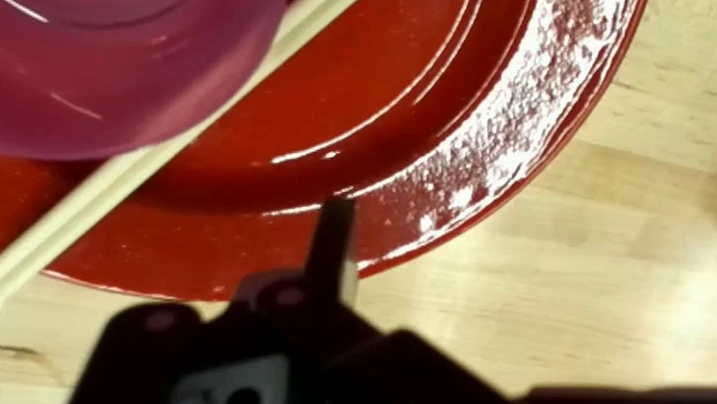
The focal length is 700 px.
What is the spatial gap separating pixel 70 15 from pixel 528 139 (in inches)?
5.72

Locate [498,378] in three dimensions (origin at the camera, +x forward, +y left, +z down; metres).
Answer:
(0.361, -0.072, 0.089)

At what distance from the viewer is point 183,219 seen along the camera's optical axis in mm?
251

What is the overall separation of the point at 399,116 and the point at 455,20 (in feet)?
0.126

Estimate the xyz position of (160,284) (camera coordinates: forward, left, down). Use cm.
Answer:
(25.8, 6.9, 2.8)

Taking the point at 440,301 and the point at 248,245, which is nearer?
the point at 248,245

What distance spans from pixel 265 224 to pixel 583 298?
6.40 inches

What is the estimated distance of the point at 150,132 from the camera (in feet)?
0.664

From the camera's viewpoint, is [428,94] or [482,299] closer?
[428,94]

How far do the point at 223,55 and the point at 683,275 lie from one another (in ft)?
0.787

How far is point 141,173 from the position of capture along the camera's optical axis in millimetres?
228

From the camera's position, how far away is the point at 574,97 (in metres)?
0.217

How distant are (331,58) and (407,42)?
0.025 meters

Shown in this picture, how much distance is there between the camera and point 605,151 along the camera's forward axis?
10.76 inches

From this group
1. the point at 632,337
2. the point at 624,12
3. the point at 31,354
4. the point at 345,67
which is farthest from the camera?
the point at 632,337

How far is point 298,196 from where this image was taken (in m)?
0.249

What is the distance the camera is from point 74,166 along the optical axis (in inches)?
9.43

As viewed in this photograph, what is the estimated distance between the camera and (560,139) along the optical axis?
0.740ft

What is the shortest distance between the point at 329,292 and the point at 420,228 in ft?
0.431

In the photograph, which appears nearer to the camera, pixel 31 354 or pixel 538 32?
pixel 538 32

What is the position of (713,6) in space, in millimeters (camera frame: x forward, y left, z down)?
(236, -126, -69)

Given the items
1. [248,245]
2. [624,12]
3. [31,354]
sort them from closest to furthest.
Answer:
[624,12] → [248,245] → [31,354]

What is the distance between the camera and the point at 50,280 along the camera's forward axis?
0.961 ft
